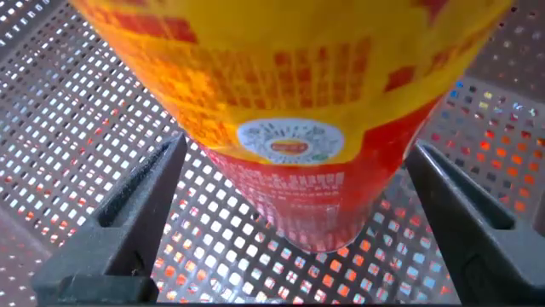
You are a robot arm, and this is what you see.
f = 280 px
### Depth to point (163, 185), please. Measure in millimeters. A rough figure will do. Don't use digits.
One hundred two millimetres

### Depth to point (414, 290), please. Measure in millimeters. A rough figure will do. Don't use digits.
One hundred eighty millimetres

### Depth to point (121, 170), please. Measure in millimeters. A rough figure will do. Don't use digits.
Two hundred thirty-six millimetres

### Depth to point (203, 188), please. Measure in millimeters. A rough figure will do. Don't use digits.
Two hundred twenty-two millimetres

